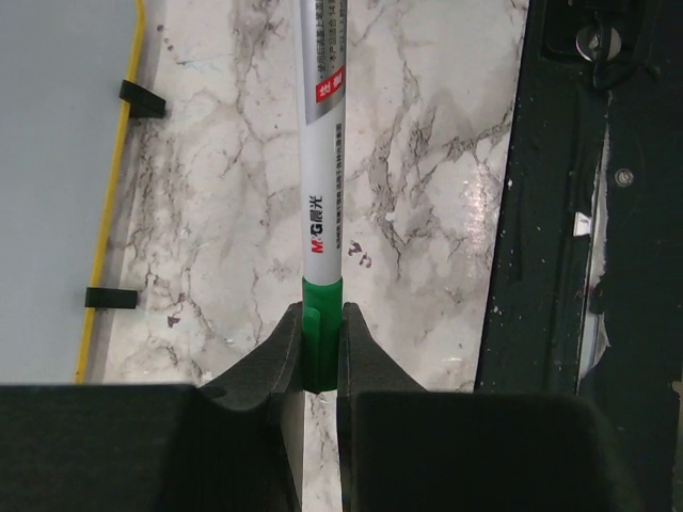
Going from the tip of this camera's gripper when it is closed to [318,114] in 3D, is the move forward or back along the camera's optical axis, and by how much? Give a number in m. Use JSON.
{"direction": "back", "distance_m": 0.064}

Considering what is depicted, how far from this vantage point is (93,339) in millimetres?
290

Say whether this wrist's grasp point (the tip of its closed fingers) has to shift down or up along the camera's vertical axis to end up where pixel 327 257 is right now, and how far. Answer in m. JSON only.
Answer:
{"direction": "up", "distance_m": 0.020}

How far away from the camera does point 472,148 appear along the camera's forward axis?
0.960 feet

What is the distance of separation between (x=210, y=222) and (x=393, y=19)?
0.202m

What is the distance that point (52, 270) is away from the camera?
25.2 cm

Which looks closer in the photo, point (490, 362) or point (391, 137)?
point (490, 362)

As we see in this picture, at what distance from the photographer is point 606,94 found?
0.289 meters

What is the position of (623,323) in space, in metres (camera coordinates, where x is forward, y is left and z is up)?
(0.269, -0.181, -0.041)

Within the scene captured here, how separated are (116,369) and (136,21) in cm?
24.6

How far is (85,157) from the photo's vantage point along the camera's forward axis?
0.876ft

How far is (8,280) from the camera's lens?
23.2 cm

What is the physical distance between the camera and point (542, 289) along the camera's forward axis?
0.911 ft

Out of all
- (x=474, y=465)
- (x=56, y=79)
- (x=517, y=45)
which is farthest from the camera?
(x=517, y=45)

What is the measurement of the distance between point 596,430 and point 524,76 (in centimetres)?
32.1

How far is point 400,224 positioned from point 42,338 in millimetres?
235

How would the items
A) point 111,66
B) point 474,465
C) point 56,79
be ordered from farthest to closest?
point 111,66 → point 56,79 → point 474,465

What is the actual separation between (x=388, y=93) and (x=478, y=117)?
66 millimetres

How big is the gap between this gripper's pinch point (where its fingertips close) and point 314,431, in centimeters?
4.3

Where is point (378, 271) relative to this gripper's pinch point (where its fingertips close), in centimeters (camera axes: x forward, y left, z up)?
(13.7, -2.9, 1.2)

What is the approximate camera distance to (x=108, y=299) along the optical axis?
26.9 centimetres

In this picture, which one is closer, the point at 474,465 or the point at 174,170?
the point at 474,465

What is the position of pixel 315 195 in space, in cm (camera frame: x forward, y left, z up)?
(9.4, 0.7, 1.5)

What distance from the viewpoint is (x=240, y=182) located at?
0.300m

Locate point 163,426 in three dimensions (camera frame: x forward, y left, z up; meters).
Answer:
(0.033, 0.014, -0.013)

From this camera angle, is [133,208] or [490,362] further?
[133,208]

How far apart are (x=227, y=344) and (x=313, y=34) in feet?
0.793
